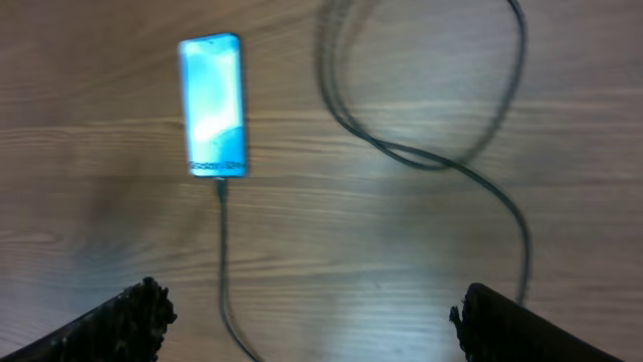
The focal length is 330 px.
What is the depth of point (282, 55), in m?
0.346
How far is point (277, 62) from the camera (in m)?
0.348
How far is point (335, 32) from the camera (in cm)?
32.6
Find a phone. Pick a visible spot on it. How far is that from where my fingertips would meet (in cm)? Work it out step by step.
Where the fingertips would meet: at (317, 299), depth ~ 9.5 cm
Phone: at (208, 53), depth ~ 36.4 cm
Ahead = object depth - fingertip depth = 36.4 - 9.5 = 26.9 cm
Right of the fingertips ~ -12.3 cm
Down from the fingertips ~ -17.6 cm
Straight-line distance = sqrt(ahead**2 + right**2 + down**2) = sqrt(26.9**2 + (-12.3)**2 + (-17.6)**2) = 34.4 cm
